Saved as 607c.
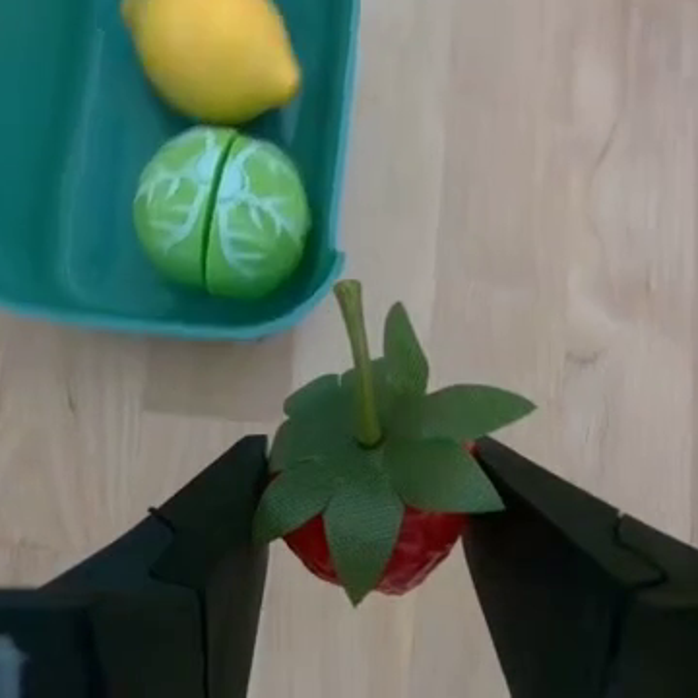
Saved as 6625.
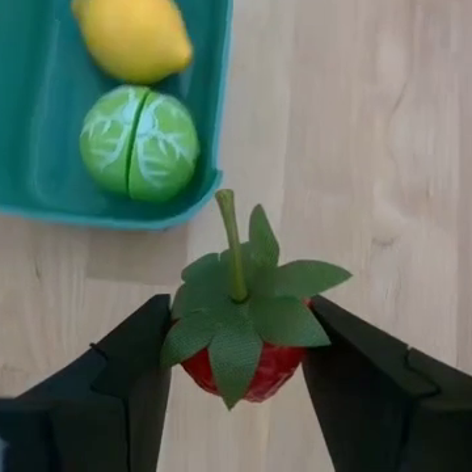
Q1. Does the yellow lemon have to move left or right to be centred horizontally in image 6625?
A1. right

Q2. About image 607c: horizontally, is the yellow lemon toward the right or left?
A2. left

